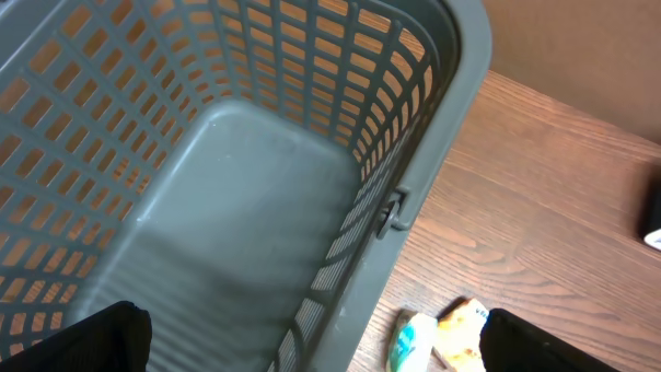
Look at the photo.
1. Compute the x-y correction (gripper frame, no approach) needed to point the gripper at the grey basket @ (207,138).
5.6in to the left / 2.7in down
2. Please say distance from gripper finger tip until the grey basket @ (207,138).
17.0in
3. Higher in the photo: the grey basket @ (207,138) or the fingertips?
the grey basket @ (207,138)
